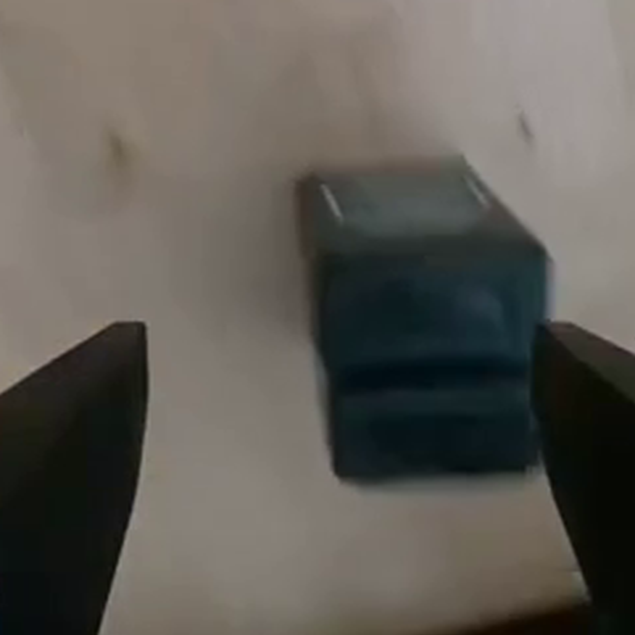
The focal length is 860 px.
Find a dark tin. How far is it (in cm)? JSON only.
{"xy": [422, 320], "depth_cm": 20.5}
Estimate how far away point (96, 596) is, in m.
0.084
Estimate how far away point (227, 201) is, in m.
0.281
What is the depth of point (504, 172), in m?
0.279
